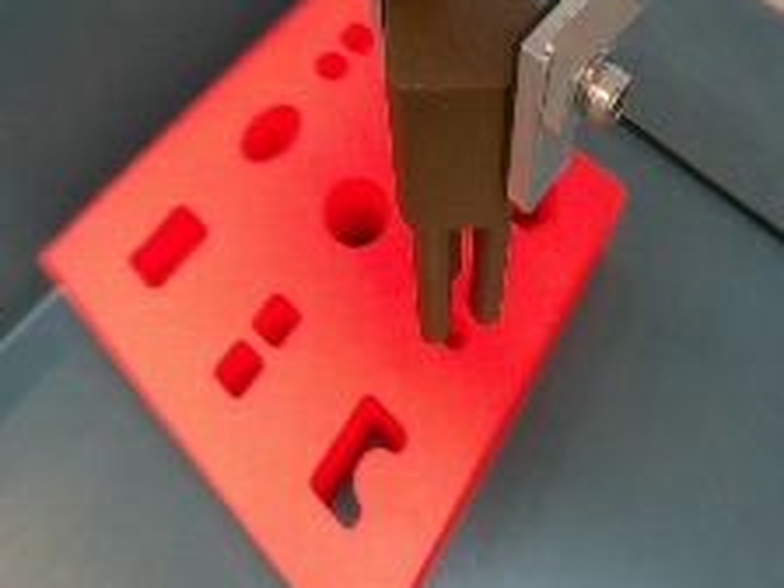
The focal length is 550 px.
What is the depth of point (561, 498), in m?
0.29
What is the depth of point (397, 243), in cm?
29.6
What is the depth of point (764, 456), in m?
0.30
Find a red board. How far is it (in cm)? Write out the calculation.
Pixel: (246, 274)
Endpoints: (181, 120), (498, 437)
Size in pixels = sqrt((498 - 181)^2 + (437 - 120)^2) = 448 px
Real size ≈ 22.7 cm
Depth = focal length * real size / size in pixels = 550 * 22.7 / 448 = 27.9 cm
